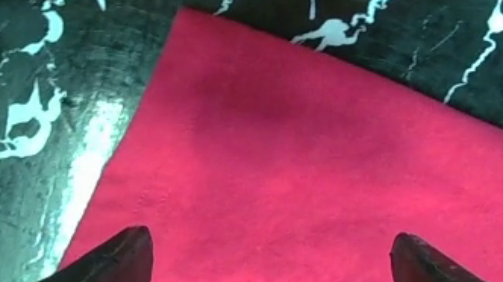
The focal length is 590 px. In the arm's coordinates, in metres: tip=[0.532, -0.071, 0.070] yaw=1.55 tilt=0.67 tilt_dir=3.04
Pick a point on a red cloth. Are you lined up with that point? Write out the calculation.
Red cloth: at (276, 166)
Spot straight below the gripper: (260, 177)
Gap right in the image ≈ 0.005 m
Gap up in the image ≈ 0.004 m
Image right, in the arm's axes = (cos(yaw), sin(yaw)) = (cos(1.55), sin(1.55)) = (0.021, 1.000)
Image up, in the arm's axes = (-sin(yaw), cos(yaw)) = (-1.000, 0.021)
Move = gap right × image right + gap up × image up = 0.005 × (0.021, 1.000) + 0.004 × (-1.000, 0.021) = (-0.004, 0.005) m
New position = tip + move = (0.532, -0.071) + (-0.004, 0.005) = (0.528, -0.066) m
Distance to move = √((-0.004)² + 0.005²) = 0.006 m
Lined up (within 0.02 m)? 0.006 < 0.02, so yes
